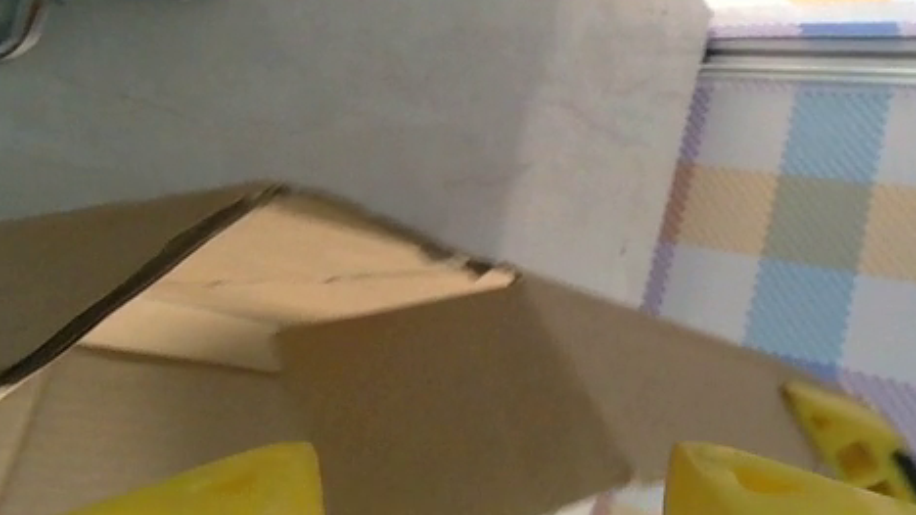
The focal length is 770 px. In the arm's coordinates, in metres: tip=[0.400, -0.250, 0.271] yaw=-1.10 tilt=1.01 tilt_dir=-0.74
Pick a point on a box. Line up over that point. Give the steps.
Box: at (502, 420)
Where the gripper would land: left of the picture
Error right in the picture ≈ 0.039 m
Error up in the picture ≈ -0.013 m
Picture right, in the arm's axes = (cos(yaw), sin(yaw)) = (cos(-1.10), sin(-1.10)) = (0.454, -0.891)
Picture up, in the arm's axes = (-sin(yaw), cos(yaw)) = (0.891, 0.454)
Move = error right * picture right + error up * picture up = 0.039 * (0.454, -0.891) + (-0.013) * (0.891, 0.454) = (0.006, -0.041) m
Target = tip + move = (0.400, -0.250) + (0.006, -0.041) = (0.406, -0.291) m
Distance to move = sqrt(0.006^2 + (-0.041)^2) = 0.041 m
Lined up to begin with (within 0.02 m)? 0.041 >= 0.02, so no
